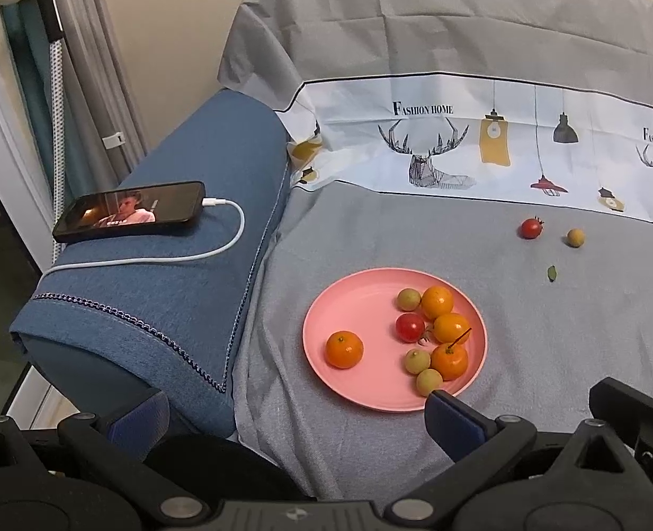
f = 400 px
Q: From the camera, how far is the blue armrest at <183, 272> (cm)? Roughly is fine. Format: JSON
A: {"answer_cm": 33}
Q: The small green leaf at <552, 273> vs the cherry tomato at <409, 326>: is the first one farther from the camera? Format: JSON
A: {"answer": true}
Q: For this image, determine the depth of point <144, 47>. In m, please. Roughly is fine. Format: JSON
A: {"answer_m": 0.88}
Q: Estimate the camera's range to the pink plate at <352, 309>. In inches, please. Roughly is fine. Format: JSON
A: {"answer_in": 18}
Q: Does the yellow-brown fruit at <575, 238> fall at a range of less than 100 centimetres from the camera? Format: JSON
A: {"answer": true}
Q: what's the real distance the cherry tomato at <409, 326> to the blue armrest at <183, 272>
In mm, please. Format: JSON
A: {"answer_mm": 236}
